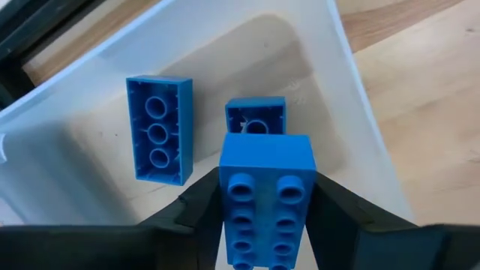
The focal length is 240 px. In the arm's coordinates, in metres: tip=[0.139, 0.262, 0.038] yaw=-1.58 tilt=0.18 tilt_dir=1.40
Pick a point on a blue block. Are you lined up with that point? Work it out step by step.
Blue block: at (265, 191)
Going straight down, the gripper lands at: (264, 179)
Error right in the image ≈ 0.002 m
Error up in the image ≈ 0.007 m, after correcting for the viewing angle (in raw pixels, the point is below the landing spot)
Image right, in the arm's axes = (cos(yaw), sin(yaw)) = (cos(-1.58), sin(-1.58)) = (-0.009, -1.000)
Image up, in the arm's axes = (-sin(yaw), cos(yaw)) = (1.000, -0.009)
Move = error right × image right + error up × image up = 0.002 × (-0.009, -1.000) + 0.007 × (1.000, -0.009) = (0.007, -0.002) m
New position = tip + move = (0.139, 0.262) + (0.007, -0.002) = (0.146, 0.260) m
Distance to move = √(0.007² + (-0.002)²) = 0.007 m
Lined up (within 0.02 m)? 0.007 < 0.02, so yes
